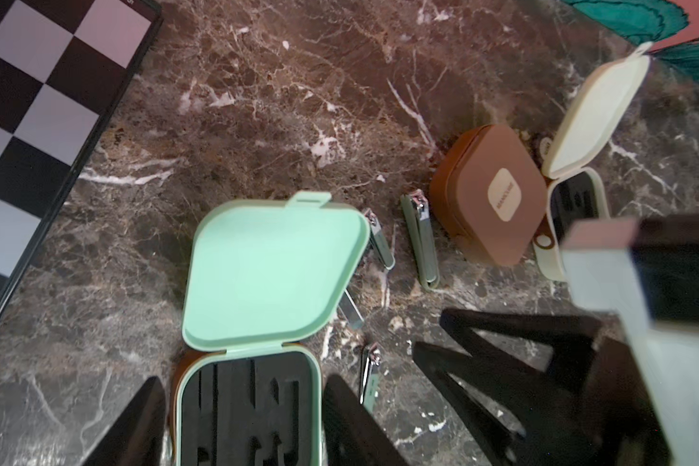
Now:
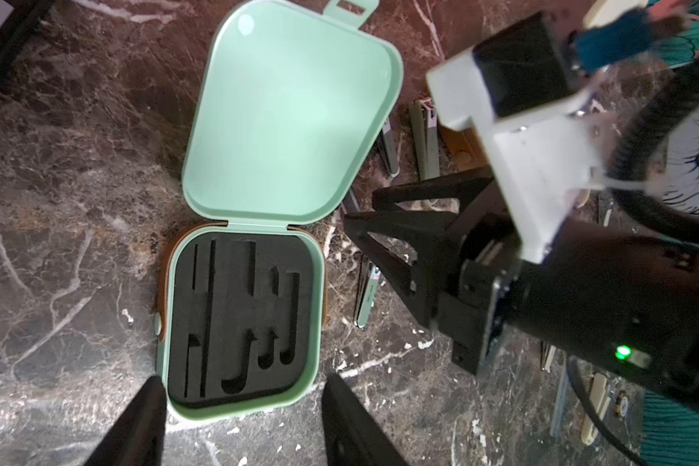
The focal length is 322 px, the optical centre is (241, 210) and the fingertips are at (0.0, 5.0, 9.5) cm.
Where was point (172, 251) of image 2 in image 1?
[178, 383]
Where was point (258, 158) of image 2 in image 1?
[247, 299]
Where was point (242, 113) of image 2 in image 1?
[227, 274]
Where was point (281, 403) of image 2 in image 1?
out of view
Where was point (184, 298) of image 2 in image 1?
[191, 420]
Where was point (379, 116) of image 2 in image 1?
[353, 257]
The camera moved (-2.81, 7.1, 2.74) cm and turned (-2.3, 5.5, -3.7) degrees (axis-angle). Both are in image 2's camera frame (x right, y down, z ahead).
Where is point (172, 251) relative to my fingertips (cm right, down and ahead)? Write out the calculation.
Match in image 1: (178, 383)
Lens distortion: small, but non-square pixels can throw off triangulation
Depth ≈ 17.7 cm
Right of the camera ≈ -3.8 cm
Down from the camera ≈ 2.1 cm
From the fingertips = (right, down, depth) - fingertips = (-3.8, 2.1, 17.7) - (0.0, 5.0, 9.5) = (-3.8, -2.9, 8.2) cm
Between the fingers? no
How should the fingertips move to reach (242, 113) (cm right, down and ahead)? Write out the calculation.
Match in image 1: (227, 274)
Lens distortion: small
With the camera's turn undone = (227, 274) rotated by (2.3, -5.5, 3.7) degrees = (192, 259)
Parallax in y = 259 - 113 = 146 px
Pixels from centre = 259 - 210 = 49 px
Depth = (focal length · move down - pixels from centre · move ahead) / parallax = (322 · 7.1 - 49 · 2.74) / 146 = (2286.2 - 134.26) / 146 = 2151.94 / 146 = 14.7 cm
Right of the camera ≈ 0.0 cm
Down from the camera ≈ -4.1 cm
From the fingertips = (right, down, depth) - fingertips = (0.0, -4.1, 14.7) - (0.0, 5.0, 9.5) = (0.0, -9.1, 5.2) cm
Between the fingers? no
